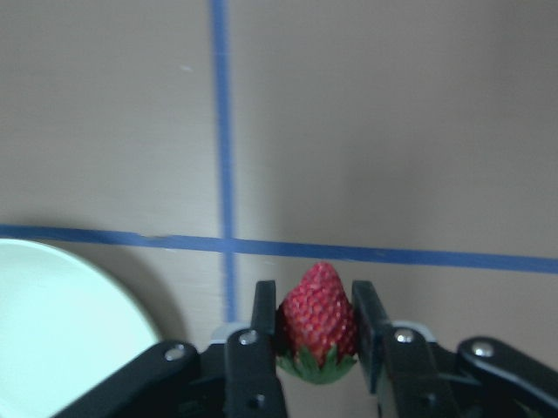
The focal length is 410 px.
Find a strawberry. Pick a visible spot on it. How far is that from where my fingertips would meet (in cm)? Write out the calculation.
Where the fingertips would meet: pixel (315, 306), depth: about 15.9 cm
Strawberry: pixel (316, 324), depth: about 13.2 cm
Forward = object depth - fingertip depth = 13.2 - 15.9 = -2.7 cm
Right of the fingertips: about -0.1 cm
Down from the fingertips: about -0.1 cm
Distance = sqrt(forward^2 + right^2 + down^2) = sqrt((-2.7)^2 + (-0.1)^2 + (-0.1)^2) = 2.7 cm
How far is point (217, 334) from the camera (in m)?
0.117
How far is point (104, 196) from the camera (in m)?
0.282
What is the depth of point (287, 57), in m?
0.244
